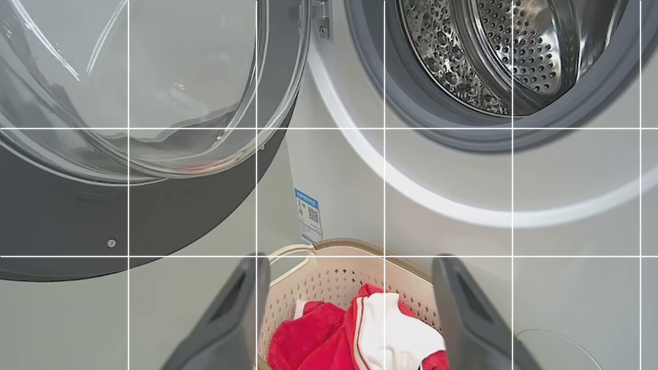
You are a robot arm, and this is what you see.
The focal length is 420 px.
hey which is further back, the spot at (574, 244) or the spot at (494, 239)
The spot at (494, 239).

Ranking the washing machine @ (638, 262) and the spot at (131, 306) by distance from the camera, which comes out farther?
The spot at (131, 306).

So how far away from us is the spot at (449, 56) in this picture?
46.2 centimetres.

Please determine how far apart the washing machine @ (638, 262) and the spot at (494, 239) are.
13.2 centimetres.

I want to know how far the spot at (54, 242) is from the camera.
30.2 centimetres.

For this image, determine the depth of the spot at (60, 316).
66.4 centimetres.

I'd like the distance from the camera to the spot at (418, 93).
48.4 centimetres.

